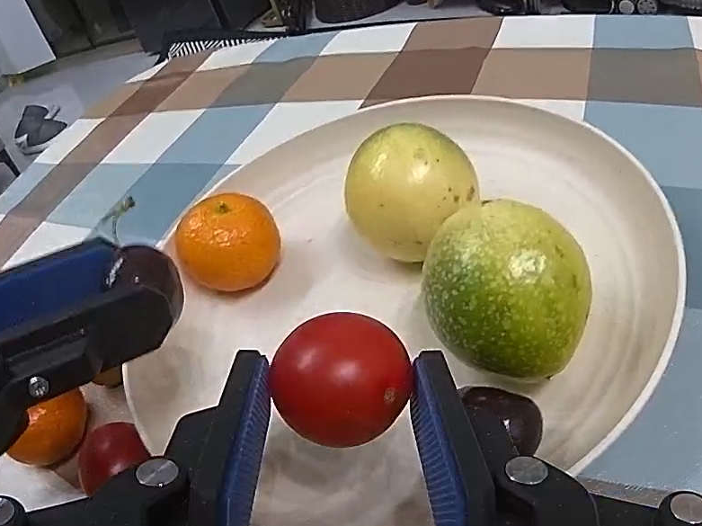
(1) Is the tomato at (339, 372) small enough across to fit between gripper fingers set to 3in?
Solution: Yep.
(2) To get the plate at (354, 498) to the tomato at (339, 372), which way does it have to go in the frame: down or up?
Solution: up
